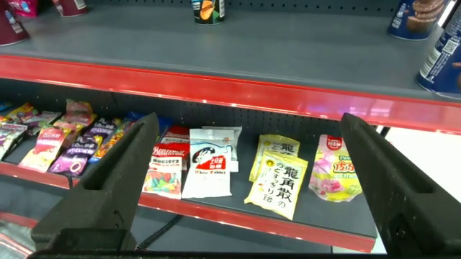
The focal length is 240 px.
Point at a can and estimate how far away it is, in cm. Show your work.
Pixel: (209, 17)
Endpoints: (194, 12), (224, 12)
Size in pixels = 224 - 194 = 30 px
True size ≈ 6.0 cm
Depth = focal length × true size / size in pixels = 240 × 6.0 / 30 = 48.0 cm
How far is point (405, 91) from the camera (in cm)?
30.3
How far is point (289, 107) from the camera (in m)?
0.332
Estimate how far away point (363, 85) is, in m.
0.311
